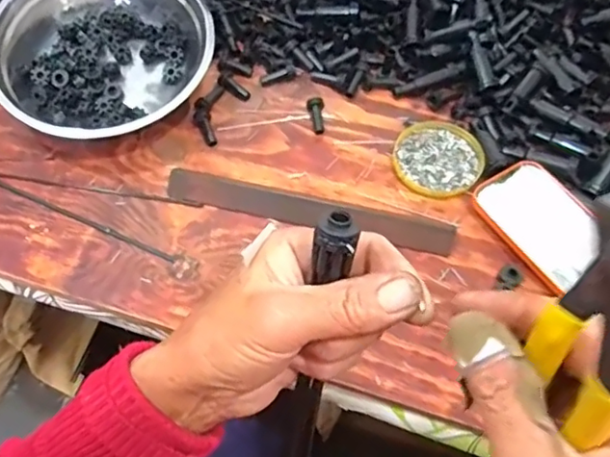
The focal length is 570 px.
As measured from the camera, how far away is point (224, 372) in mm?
248

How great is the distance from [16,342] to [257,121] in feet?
2.576

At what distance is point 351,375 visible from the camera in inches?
18.29

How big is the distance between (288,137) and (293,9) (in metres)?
0.171

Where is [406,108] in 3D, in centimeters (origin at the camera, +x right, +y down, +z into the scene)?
(10.3, -12.6, 62.8)

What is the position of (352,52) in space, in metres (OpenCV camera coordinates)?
(0.047, -0.188, 0.636)

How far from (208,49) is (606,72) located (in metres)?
0.403

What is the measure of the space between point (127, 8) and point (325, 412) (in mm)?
812

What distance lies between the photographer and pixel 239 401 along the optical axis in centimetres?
26.7

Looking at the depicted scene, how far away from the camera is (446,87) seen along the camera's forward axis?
64.2 centimetres

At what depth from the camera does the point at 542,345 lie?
0.690 feet

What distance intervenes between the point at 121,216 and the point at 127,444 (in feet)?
0.990

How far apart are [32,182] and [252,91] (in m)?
0.248

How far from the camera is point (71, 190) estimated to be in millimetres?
549

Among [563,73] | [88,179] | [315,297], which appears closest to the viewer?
[315,297]

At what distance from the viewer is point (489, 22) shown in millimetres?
635

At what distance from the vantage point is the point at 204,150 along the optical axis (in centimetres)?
58.1

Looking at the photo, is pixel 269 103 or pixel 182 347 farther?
pixel 269 103

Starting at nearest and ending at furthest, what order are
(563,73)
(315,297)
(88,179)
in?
(315,297) < (88,179) < (563,73)

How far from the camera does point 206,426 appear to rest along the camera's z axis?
0.282m

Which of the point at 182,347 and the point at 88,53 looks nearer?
the point at 182,347

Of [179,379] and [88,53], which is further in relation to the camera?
[88,53]

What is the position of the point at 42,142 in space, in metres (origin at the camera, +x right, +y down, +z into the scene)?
(-0.276, -0.090, 0.579)
